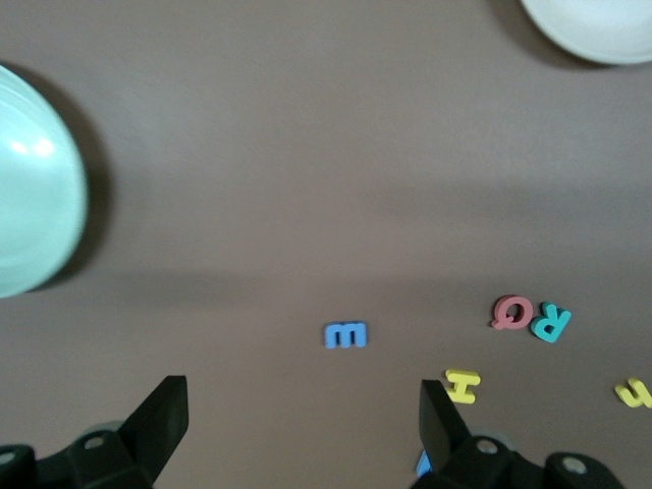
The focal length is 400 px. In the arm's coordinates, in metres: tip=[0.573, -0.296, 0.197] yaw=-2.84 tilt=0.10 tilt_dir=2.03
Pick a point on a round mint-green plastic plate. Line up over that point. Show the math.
Round mint-green plastic plate: pixel (42, 167)
Spot straight below the gripper: (314, 275)
Offset right in the picture: about -0.226 m
Offset up in the picture: about 0.101 m
Picture right, in the arm's axes = (cos(yaw), sin(yaw)) = (cos(-2.84), sin(-2.84)) = (-0.955, -0.297)
Picture up, in the arm's axes = (-sin(yaw), cos(yaw)) = (0.297, -0.955)
Move = offset right * picture right + offset up * picture up = -0.226 * (-0.955, -0.297) + 0.101 * (0.297, -0.955) = (0.246, -0.029) m
Goal = tip + move = (0.573, -0.296) + (0.246, -0.029) = (0.819, -0.325) m
Distance to move = sqrt(0.246^2 + (-0.029)^2) = 0.248 m
Lined up before the move (within 0.02 m)? 0.248 >= 0.02, so no
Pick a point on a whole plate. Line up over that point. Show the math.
Whole plate: pixel (603, 31)
Spot straight below the gripper: (314, 275)
Offset right in the picture: about 0.235 m
Offset up in the picture: about 0.200 m
Picture right, in the arm's axes = (cos(yaw), sin(yaw)) = (cos(-2.84), sin(-2.84)) = (-0.955, -0.297)
Picture up, in the arm's axes = (-sin(yaw), cos(yaw)) = (0.297, -0.955)
Move = offset right * picture right + offset up * picture up = 0.235 * (-0.955, -0.297) + 0.200 * (0.297, -0.955) = (-0.165, -0.261) m
Goal = tip + move = (0.573, -0.296) + (-0.165, -0.261) = (0.408, -0.557) m
Distance to move = sqrt((-0.165)^2 + (-0.261)^2) = 0.309 m
Lined up before the move (within 0.02 m)? 0.309 >= 0.02, so no
